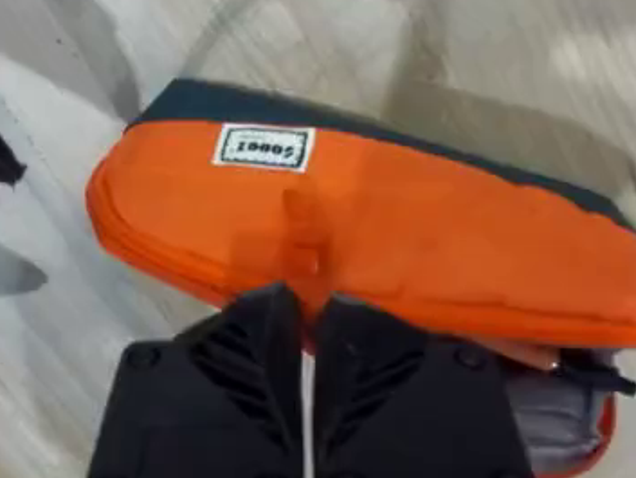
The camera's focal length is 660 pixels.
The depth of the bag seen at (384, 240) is 225 millimeters.
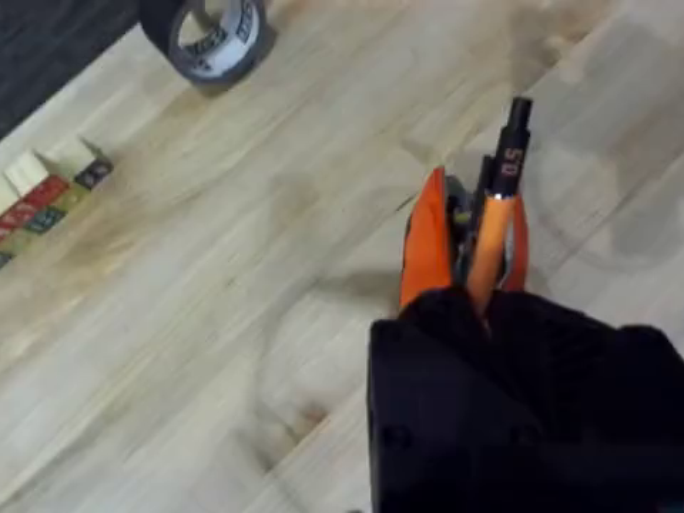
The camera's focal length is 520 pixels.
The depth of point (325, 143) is 486 millimeters.
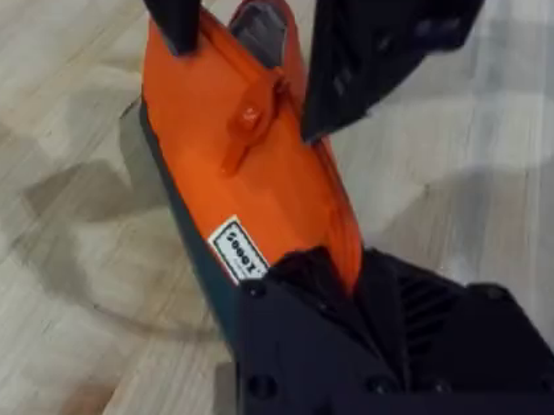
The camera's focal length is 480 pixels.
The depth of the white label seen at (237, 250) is 211 millimeters.
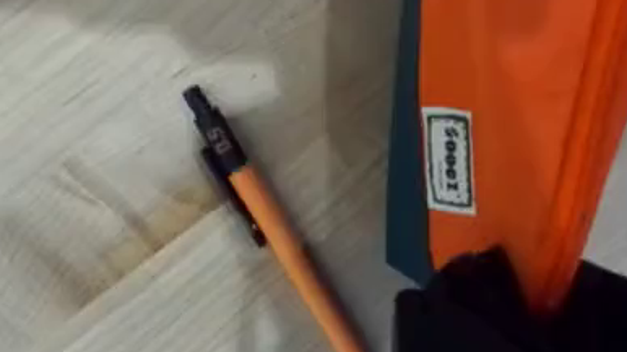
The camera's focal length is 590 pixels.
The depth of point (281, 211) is 238 millimeters.
